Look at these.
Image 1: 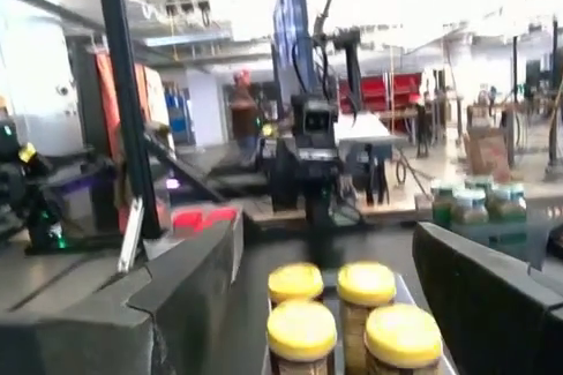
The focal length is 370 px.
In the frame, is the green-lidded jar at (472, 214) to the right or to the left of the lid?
right

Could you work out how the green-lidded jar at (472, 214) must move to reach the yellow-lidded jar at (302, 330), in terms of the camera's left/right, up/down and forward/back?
left 26.1 cm / down 5.0 cm / back 28.8 cm

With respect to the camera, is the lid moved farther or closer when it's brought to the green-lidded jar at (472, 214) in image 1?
farther

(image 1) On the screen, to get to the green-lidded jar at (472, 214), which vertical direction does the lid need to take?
up

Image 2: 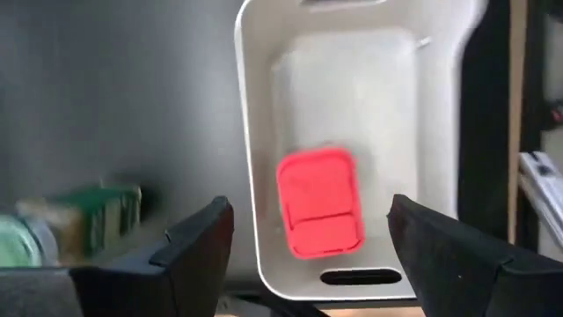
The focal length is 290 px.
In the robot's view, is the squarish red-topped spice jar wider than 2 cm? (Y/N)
Y

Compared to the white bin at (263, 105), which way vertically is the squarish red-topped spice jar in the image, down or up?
down

